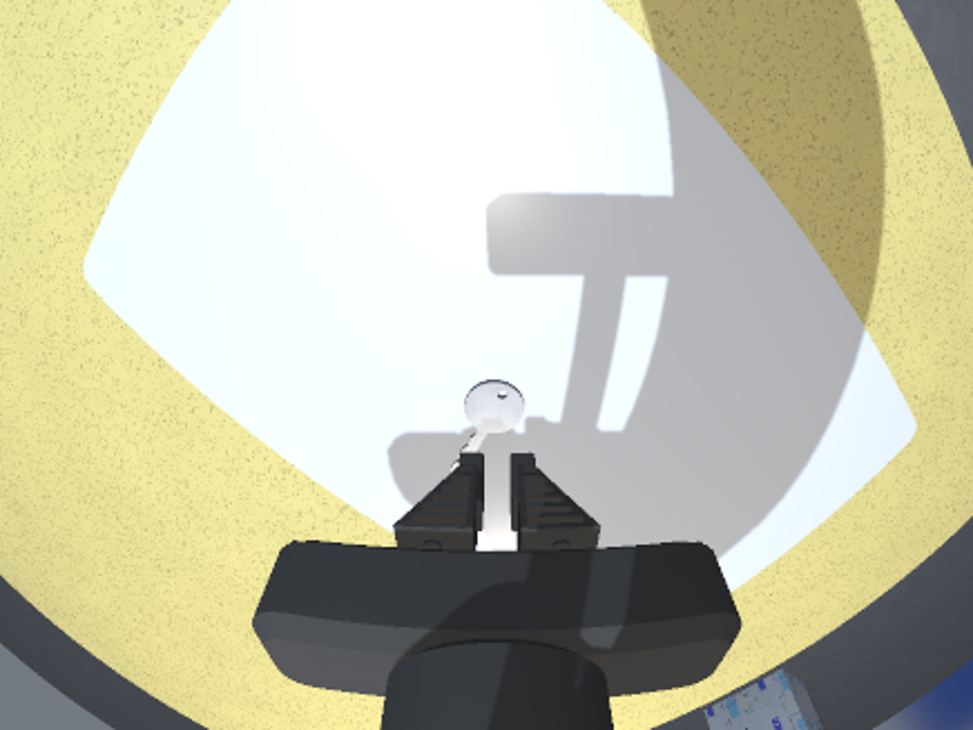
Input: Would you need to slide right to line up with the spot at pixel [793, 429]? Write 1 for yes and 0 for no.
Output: 1
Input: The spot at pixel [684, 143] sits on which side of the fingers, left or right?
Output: right
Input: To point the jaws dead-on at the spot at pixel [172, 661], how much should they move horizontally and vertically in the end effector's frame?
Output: left: 11.3 inches, down: 11.5 inches
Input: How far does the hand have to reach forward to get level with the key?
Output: 1.6 inches
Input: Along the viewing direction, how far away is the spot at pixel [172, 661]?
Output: 12.2 inches
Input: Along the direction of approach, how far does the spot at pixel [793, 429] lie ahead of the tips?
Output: 1.7 inches
